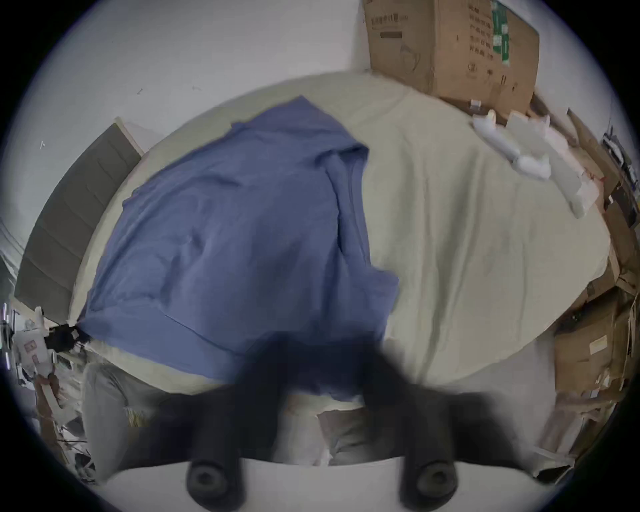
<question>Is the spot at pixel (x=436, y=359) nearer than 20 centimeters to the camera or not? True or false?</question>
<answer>True.</answer>
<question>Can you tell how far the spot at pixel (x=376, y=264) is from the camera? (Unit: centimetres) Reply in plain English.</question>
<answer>Looking through the camera, the spot at pixel (x=376, y=264) is about 15.4 centimeters away.</answer>
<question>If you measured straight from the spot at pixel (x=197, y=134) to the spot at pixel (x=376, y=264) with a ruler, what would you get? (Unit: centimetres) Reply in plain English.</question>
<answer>The distance from the spot at pixel (x=197, y=134) to the spot at pixel (x=376, y=264) is 70.2 centimeters.</answer>
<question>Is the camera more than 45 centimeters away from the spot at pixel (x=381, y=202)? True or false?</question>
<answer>False.</answer>
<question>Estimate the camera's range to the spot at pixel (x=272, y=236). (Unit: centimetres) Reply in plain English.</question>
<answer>Relative to the camera, the spot at pixel (x=272, y=236) sits at a depth of 21.5 centimeters.</answer>
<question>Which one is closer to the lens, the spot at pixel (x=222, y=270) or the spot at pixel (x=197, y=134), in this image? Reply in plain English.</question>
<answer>Of the spot at pixel (x=197, y=134) and the spot at pixel (x=222, y=270), the one nearer the lens is the spot at pixel (x=222, y=270).</answer>
